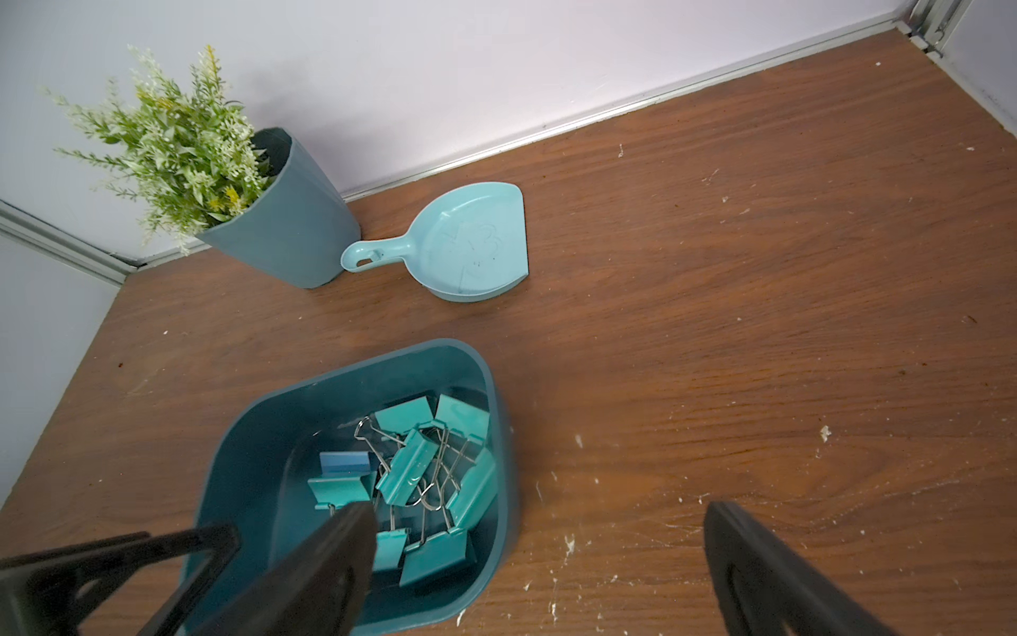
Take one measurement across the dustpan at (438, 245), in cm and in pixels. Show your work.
Real span ≈ 21.1 cm
Opposite edges: (342, 255), (525, 237)
Span in pixels = √((525 − 342)² + (255 − 237)²) = 184 px
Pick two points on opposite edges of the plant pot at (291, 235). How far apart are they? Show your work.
Real span ≈ 12.1 cm
Opposite edges: (260, 270), (318, 167)
Span in pixels = √((318 − 260)² + (270 − 167)²) = 118 px
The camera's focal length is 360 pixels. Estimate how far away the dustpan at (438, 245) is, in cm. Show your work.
Depth = focal length × real span / span in pixels = 360 × 21.1 / 184 = 41.3 cm
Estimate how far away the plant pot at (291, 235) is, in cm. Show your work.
Depth = focal length × real span / span in pixels = 360 × 12.1 / 118 = 36.9 cm
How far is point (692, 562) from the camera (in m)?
0.23
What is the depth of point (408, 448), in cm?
30.1
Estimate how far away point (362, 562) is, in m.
0.09
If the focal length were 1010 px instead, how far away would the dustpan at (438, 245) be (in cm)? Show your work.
Depth = focal length × real span / span in pixels = 1010 × 21.1 / 184 = 115.8 cm
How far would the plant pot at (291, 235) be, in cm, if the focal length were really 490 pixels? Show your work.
Depth = focal length × real span / span in pixels = 490 × 12.1 / 118 = 50.2 cm
